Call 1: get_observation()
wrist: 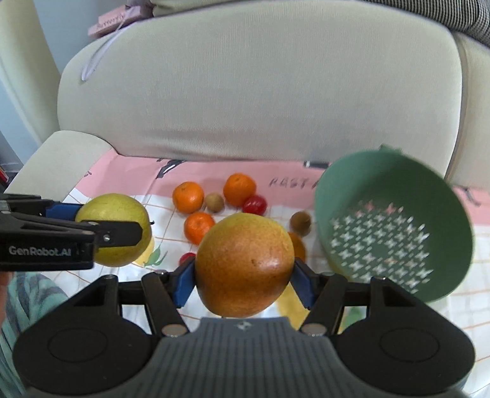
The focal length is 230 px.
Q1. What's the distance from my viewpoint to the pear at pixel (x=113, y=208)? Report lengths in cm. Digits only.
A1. 16.0

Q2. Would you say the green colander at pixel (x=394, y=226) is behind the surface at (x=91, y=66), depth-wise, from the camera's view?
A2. No.

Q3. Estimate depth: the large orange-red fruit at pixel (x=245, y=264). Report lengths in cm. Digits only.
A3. 10.7

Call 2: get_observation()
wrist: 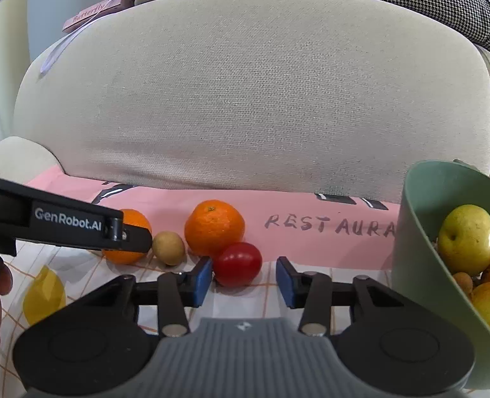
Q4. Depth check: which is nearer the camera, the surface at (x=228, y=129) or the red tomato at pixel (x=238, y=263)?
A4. red tomato at pixel (x=238, y=263)

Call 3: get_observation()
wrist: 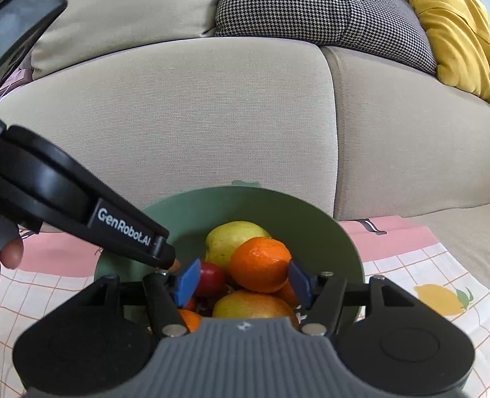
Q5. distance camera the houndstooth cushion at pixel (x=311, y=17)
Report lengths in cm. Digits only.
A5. 31.5

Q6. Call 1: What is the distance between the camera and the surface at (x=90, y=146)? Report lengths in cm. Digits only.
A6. 49.3

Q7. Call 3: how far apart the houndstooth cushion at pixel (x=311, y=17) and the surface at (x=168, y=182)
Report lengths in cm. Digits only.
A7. 37.0

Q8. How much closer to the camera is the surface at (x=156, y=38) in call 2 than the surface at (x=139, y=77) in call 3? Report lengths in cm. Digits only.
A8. 5.1

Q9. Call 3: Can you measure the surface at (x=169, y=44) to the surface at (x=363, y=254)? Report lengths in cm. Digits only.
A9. 42.3

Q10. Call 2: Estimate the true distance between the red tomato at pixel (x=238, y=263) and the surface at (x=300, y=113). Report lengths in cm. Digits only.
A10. 17.9

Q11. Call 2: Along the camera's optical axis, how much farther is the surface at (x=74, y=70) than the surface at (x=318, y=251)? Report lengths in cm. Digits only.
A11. 9.4

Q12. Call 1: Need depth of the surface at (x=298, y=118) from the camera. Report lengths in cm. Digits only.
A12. 37.4

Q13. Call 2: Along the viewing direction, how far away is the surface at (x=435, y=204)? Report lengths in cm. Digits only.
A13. 16.1

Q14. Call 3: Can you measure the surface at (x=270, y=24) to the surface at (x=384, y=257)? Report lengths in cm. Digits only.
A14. 40.7

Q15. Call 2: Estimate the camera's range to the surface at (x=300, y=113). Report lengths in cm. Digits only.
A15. 24.7

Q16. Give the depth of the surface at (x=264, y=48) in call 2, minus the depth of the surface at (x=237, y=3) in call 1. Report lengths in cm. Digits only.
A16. -9.6

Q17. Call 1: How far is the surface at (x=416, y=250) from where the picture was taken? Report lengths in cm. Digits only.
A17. 25.3

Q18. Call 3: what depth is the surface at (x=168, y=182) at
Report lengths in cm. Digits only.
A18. 32.6

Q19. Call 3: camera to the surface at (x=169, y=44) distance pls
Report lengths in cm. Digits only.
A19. 31.9

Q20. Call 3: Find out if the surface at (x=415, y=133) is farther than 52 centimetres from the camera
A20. No.

